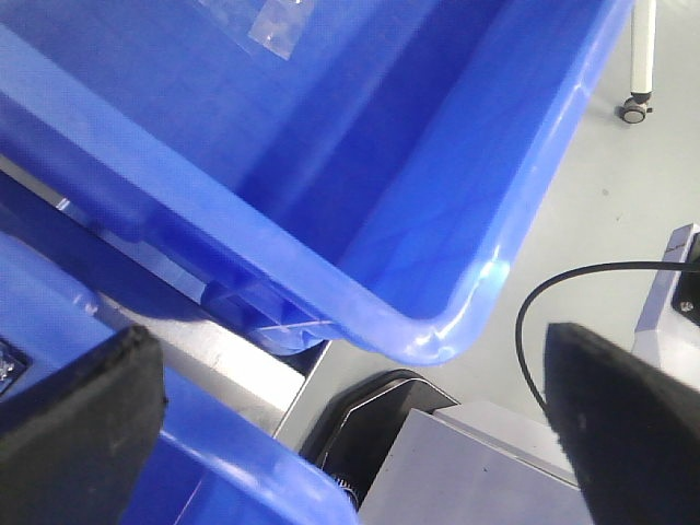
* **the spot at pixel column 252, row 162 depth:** 33 centimeters
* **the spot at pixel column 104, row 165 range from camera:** 15 centimeters
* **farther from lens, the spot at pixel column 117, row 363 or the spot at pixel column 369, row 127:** The spot at pixel column 369, row 127
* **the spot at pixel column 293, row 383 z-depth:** 30 centimeters
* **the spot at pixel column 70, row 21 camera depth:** 30 centimeters
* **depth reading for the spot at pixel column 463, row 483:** 83 centimeters
